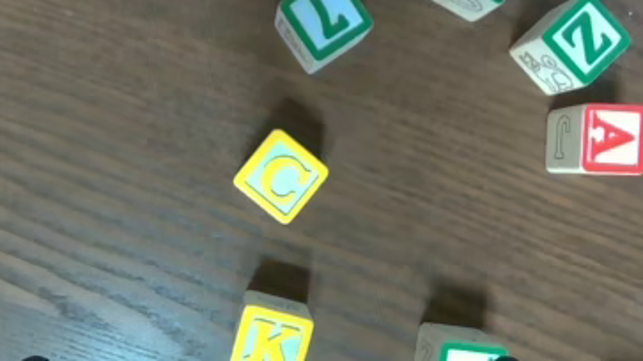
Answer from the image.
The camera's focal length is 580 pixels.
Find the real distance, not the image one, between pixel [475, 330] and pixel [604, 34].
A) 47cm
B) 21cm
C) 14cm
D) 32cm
C) 14cm
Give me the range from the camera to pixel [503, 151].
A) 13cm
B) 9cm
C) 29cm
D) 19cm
C) 29cm
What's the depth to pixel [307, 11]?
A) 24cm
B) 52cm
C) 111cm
A) 24cm
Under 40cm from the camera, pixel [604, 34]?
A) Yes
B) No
A) Yes
